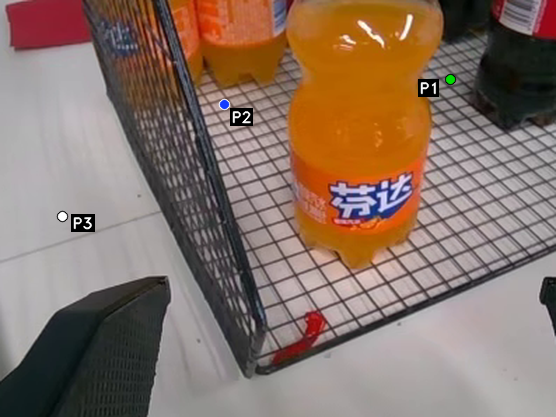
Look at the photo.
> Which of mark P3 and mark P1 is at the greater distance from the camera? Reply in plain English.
That would be mark P1.
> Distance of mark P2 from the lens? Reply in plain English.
Roughly 39.3cm.
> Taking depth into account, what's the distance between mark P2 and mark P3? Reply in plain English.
They're about 13.6cm apart.
